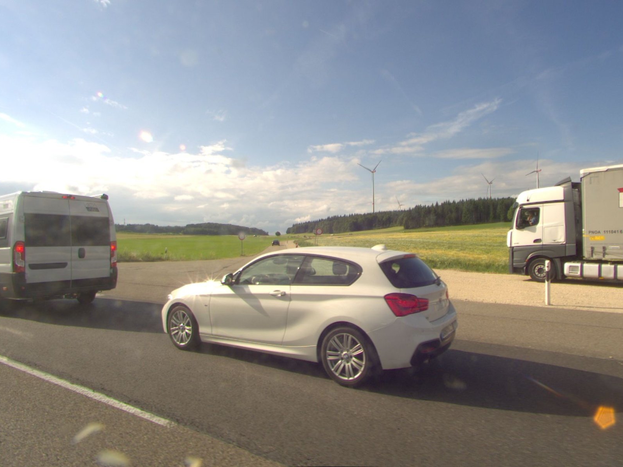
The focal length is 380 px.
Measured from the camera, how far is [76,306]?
9.29 meters

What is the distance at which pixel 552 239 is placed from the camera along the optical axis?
46.5ft

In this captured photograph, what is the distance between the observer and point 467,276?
58.1 ft

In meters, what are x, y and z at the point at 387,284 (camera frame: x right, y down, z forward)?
(0.79, 0.51, 3.92)

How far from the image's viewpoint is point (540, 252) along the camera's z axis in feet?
47.5

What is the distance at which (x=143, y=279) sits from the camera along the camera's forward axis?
642 inches

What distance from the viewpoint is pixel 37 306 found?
9281 millimetres

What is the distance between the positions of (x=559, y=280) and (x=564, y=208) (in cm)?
344

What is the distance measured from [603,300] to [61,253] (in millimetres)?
13381

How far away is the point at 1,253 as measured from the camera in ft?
26.9

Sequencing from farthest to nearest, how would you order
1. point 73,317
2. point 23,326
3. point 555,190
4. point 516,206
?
point 516,206
point 555,190
point 73,317
point 23,326

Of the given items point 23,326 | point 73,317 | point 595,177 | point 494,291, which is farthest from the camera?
point 595,177

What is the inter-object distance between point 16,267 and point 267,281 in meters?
6.02

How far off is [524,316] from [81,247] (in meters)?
9.64

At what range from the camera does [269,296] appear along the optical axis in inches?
180

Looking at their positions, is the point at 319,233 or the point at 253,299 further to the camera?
the point at 319,233

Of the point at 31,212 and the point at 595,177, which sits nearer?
the point at 31,212

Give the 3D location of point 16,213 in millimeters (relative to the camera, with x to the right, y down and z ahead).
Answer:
(-5884, -374, 7997)

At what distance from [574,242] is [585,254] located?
20.4 inches

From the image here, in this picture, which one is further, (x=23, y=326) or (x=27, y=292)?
(x=27, y=292)

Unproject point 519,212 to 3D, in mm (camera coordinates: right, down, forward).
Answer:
(8484, -815, 15171)

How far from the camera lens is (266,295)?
4596 millimetres

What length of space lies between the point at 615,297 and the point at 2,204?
50.7 feet
